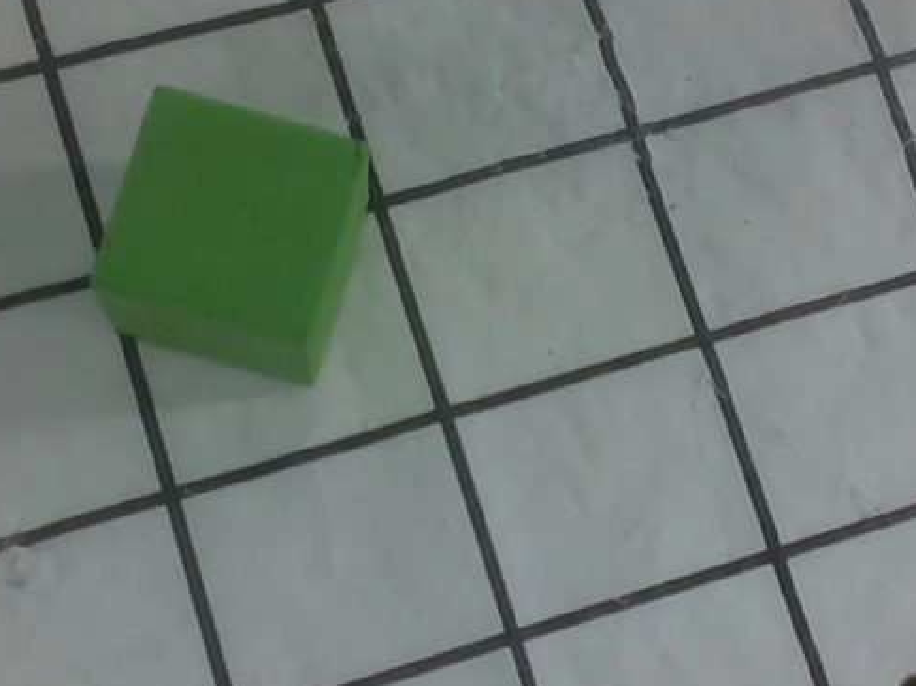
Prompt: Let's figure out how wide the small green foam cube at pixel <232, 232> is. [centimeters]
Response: about 3.7 centimeters

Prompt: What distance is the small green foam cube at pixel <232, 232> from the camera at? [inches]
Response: about 10.3 inches

